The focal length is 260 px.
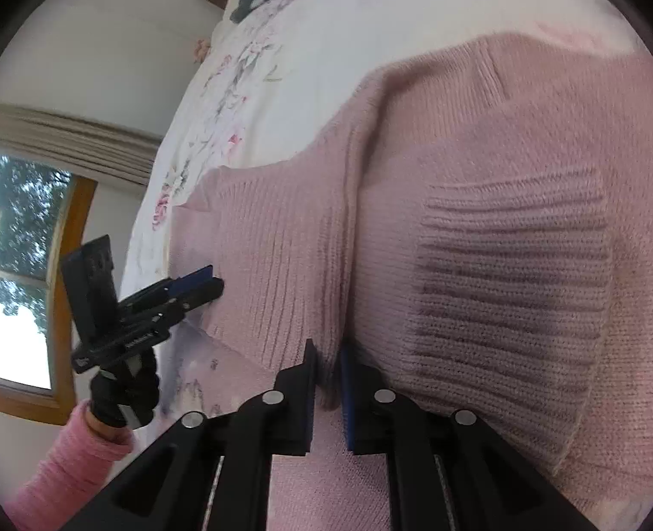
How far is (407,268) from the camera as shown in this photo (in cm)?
10.3

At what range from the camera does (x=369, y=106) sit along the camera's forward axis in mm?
130

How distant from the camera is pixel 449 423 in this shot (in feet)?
0.212

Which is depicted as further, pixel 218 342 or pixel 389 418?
pixel 218 342

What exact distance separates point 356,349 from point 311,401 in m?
0.039

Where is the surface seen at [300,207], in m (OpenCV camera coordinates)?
(-0.016, -0.035, 0.157)

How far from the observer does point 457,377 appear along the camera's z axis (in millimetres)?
79

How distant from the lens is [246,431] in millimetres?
61

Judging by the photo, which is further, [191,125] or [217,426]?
[191,125]

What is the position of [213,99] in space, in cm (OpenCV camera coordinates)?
(-24.4, -36.3, 45.1)

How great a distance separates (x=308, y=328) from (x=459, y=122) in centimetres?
12.3

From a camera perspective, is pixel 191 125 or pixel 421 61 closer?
pixel 421 61

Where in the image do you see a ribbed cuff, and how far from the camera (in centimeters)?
(511, 269), 7.2 centimeters

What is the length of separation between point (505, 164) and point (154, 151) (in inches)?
60.18

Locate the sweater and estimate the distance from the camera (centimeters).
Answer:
[476, 167], 8.5 centimeters

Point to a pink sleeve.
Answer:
[70,463]

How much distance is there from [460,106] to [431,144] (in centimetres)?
2.5

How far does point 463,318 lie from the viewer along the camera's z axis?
0.083m

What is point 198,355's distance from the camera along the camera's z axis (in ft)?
0.789

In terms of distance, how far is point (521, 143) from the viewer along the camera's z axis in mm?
71

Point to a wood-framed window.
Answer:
(22,253)
